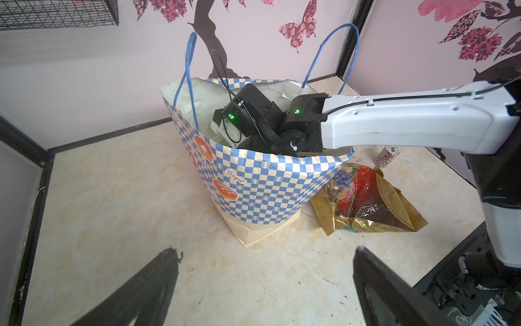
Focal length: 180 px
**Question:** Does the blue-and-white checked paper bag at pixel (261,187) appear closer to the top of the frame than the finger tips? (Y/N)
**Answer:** Y

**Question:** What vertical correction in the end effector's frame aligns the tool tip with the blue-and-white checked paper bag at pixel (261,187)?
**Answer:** down 7.1 cm

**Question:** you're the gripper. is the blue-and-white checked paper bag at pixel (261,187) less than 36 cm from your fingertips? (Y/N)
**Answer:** Y

